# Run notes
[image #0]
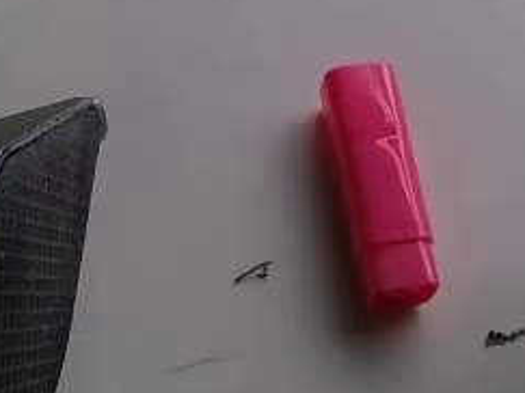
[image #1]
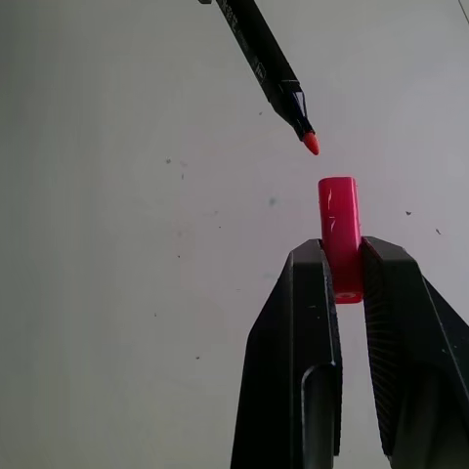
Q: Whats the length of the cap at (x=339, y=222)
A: 3.4 cm
